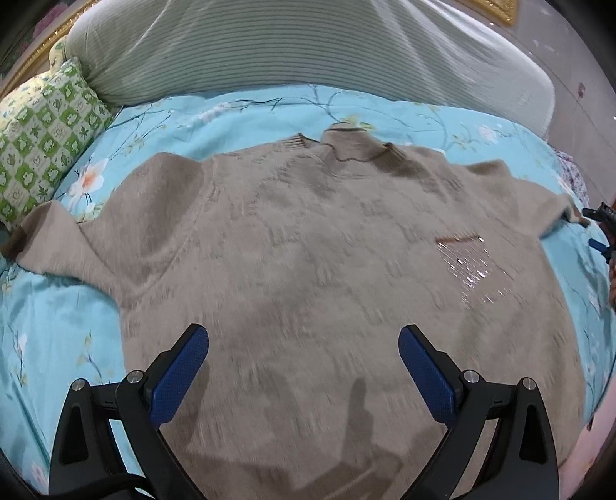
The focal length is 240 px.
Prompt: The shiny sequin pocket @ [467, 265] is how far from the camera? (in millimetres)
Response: Maybe 206 mm.

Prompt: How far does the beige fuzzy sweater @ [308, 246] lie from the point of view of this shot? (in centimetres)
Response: 20.7 cm from the camera.

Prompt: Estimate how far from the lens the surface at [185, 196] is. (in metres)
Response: Its depth is about 0.235 m.

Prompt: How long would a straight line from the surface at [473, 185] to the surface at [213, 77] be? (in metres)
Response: Looks like 0.500 m.

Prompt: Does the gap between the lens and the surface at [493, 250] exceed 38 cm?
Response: no

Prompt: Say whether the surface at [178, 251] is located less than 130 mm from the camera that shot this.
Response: no

